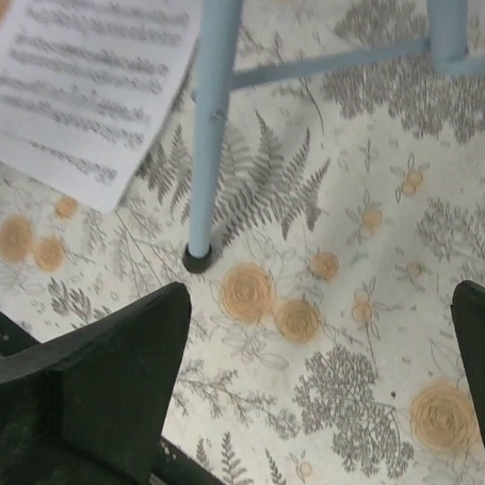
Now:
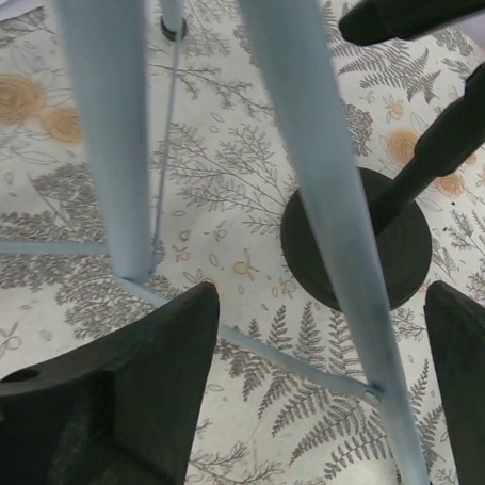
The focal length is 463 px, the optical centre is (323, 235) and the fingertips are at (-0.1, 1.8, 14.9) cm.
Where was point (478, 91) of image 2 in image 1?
out of view
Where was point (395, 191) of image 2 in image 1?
out of view
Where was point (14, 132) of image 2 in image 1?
[303, 0]
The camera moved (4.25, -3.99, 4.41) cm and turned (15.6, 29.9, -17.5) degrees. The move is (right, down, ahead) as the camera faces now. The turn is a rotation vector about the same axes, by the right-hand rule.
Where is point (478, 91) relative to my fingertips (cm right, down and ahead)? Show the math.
Same point in image 1: out of view, so can't triangulate
Estimated depth ≈ 19.0 cm
Right of the camera = (x − centre x) × depth / focal length = (478 − 323) × 19.0 / 463 = 6.4 cm
Down from the camera = (y − centre y) × depth / focal length = (91 − 235) × 19.0 / 463 = -5.9 cm
Offset = (right, down, depth) − fingertips = (6.4, -5.9, 19.0) − (-0.1, 1.8, 14.9) = (6.5, -7.7, 4.1) cm
If I closed now, would that point be between the fingertips? no
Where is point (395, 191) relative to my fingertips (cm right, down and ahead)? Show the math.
Same point in image 1: out of view, so can't triangulate
Estimated depth ≈ 26.2 cm
Right of the camera = (x − centre x) × depth / focal length = (395 − 323) × 26.2 / 463 = 4.1 cm
Down from the camera = (y − centre y) × depth / focal length = (191 − 235) × 26.2 / 463 = -2.5 cm
Offset = (right, down, depth) − fingertips = (4.1, -2.5, 26.2) − (-0.1, 1.8, 14.9) = (4.2, -4.3, 11.3) cm
If I closed now, would that point be between the fingertips? no
